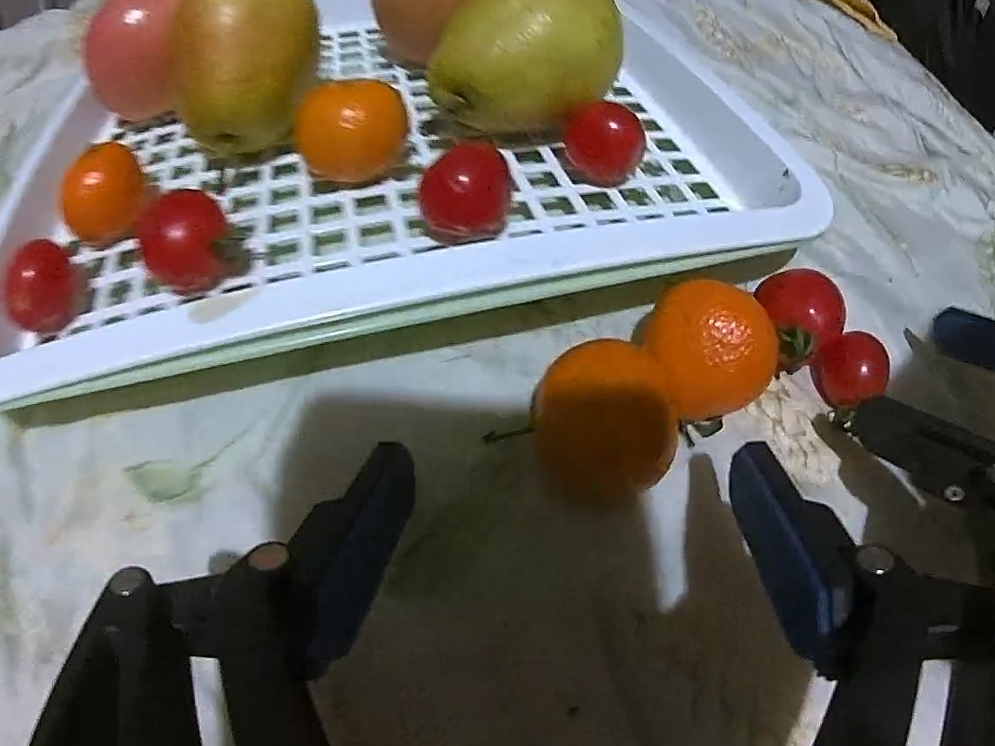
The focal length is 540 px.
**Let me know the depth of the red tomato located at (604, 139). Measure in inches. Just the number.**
7.2

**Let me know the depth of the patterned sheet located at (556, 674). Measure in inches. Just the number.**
3.9

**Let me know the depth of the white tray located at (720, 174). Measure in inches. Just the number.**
8.5

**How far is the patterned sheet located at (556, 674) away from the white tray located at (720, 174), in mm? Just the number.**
194

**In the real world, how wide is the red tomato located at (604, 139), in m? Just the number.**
0.031

